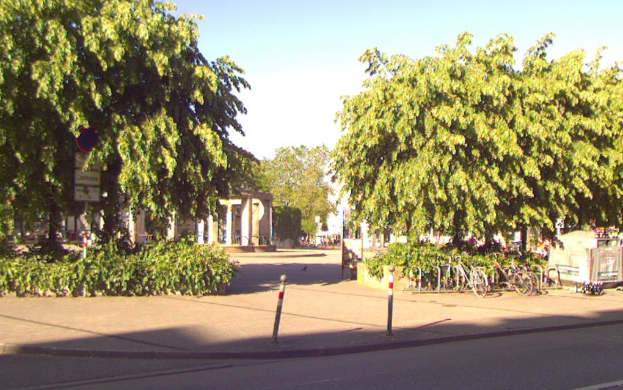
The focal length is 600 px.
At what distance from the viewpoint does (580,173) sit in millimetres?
17296

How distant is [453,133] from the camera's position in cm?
1515

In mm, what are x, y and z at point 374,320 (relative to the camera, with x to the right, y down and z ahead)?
(1102, 2126, 10489)

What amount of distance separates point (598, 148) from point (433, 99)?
19.6 ft

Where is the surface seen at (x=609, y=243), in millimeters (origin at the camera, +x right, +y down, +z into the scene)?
(8555, 1344, 17269)

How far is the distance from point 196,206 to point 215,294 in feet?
8.96

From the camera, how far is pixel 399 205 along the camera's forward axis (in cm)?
1685

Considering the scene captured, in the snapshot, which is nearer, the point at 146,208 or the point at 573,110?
the point at 146,208

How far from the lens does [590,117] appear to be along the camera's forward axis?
58.8 ft

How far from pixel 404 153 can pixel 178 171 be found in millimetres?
7070

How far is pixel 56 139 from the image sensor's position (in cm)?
1326

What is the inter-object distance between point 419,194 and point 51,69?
9286 mm

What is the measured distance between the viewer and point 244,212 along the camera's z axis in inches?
1376

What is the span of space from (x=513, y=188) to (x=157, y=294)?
9.88 meters

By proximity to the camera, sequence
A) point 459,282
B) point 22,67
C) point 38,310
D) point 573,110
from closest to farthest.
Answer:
point 38,310 < point 22,67 < point 459,282 < point 573,110

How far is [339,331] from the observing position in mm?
9511

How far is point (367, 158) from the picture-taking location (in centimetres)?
1727

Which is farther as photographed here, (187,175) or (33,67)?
(187,175)

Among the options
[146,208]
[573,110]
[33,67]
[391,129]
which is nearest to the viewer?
[33,67]

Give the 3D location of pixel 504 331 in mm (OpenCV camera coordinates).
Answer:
(3273, 2217, 10096)

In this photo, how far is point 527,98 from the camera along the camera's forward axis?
17097mm

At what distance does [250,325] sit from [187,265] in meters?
4.48

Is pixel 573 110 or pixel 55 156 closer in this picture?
pixel 55 156
